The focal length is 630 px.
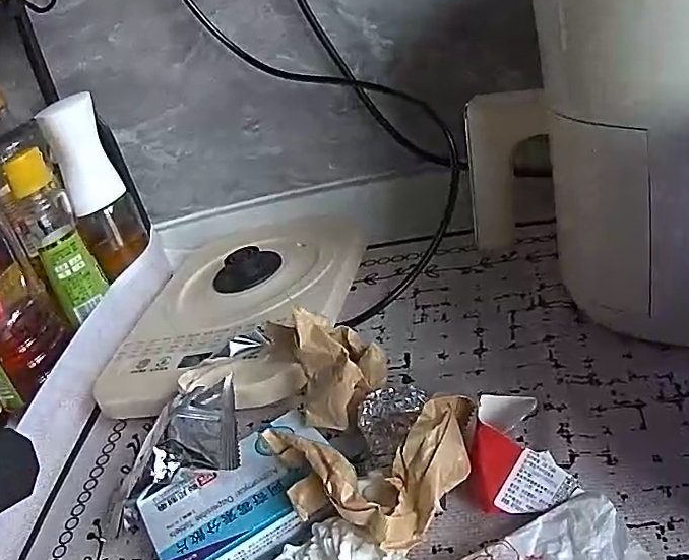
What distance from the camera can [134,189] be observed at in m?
0.563

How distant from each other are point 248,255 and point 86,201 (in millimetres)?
161

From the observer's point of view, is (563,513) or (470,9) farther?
(470,9)

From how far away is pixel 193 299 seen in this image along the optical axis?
492 mm

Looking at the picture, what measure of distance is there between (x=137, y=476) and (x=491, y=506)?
0.186 metres

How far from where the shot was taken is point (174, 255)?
1.972 ft

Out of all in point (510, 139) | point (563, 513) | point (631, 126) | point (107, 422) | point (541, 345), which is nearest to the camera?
point (563, 513)

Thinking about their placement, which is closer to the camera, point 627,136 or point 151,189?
point 627,136

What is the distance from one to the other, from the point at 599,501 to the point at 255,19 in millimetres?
445

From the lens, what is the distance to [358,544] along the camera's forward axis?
0.252 meters

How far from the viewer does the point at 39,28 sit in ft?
1.682

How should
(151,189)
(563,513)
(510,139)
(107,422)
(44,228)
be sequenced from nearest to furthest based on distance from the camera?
(563,513)
(510,139)
(107,422)
(44,228)
(151,189)

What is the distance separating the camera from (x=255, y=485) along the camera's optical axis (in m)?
0.296

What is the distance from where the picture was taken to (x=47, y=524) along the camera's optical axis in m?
0.350

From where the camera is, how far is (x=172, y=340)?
0.442 metres

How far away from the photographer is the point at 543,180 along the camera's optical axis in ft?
1.648

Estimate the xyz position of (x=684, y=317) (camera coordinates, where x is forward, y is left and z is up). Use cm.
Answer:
(30.6, -18.4, -1.4)

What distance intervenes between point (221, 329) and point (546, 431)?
236mm

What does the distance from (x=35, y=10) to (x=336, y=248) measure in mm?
348

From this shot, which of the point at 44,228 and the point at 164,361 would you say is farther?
the point at 44,228

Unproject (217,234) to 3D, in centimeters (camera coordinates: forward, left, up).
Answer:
(58.8, 12.0, 4.6)

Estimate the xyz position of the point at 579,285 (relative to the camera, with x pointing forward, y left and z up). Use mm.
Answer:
(357, -140, 0)

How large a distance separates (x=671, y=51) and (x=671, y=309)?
142mm
